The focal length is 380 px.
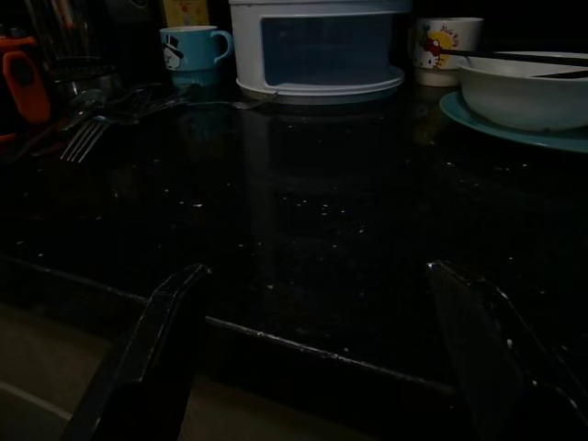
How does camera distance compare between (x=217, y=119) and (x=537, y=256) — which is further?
(x=217, y=119)

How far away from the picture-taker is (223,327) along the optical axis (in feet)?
0.53

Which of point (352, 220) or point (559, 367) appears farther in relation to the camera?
point (352, 220)

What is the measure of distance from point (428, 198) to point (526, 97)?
141 mm

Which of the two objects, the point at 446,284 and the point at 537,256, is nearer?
the point at 446,284

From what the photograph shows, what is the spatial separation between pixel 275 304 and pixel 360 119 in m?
0.29

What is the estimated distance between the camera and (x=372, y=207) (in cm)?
24.2

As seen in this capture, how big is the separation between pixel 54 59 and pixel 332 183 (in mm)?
495

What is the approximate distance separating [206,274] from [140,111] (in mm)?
381

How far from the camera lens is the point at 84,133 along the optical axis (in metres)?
0.34

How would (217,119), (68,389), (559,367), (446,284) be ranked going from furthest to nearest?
(217,119) → (68,389) → (446,284) → (559,367)

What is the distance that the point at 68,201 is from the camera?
10.32 inches

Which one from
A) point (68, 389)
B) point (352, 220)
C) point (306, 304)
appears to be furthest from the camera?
point (68, 389)

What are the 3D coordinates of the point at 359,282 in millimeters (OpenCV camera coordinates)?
(30, 30, 179)

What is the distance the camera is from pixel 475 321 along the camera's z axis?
0.08 m

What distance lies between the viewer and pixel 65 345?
11.62 inches

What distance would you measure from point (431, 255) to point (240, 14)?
390 millimetres

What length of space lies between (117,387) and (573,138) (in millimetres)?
377

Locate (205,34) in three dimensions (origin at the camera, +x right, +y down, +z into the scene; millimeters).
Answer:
(-130, -263, 528)

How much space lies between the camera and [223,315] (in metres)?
0.16

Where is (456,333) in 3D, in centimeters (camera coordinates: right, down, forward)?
(3.8, 2.7, 8.9)

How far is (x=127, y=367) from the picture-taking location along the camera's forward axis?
0.221 feet

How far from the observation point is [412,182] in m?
0.27
